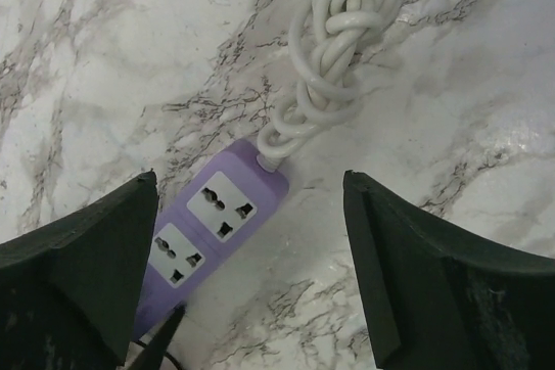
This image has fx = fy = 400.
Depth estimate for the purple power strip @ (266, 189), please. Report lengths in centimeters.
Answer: 25 centimeters
